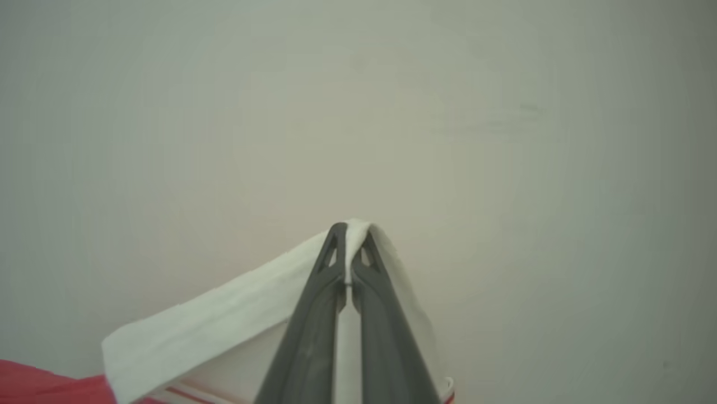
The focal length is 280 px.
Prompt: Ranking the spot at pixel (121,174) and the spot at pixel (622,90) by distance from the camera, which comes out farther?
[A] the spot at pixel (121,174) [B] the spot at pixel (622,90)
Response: A

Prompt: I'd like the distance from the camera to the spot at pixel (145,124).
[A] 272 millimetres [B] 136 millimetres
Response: A

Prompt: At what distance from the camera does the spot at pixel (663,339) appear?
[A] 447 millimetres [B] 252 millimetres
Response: B

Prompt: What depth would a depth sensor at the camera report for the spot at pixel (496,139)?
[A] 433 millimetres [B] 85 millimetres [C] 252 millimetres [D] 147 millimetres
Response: C

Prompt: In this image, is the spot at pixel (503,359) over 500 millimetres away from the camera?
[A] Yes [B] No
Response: B

